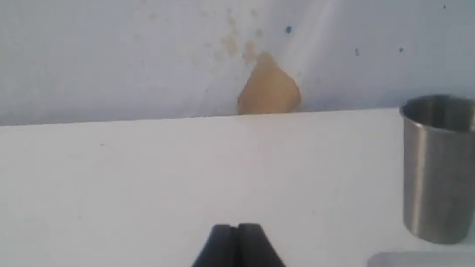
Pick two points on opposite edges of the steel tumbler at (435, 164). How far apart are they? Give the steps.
Real size ~ 14.2 cm
Endpoints: (412, 233), (459, 97)
Size in pixels = sqrt((459 - 412)**2 + (233 - 97)**2) = 144 px
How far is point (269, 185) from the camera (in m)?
0.53
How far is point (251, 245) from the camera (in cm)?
10.0
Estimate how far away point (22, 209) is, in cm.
51.2
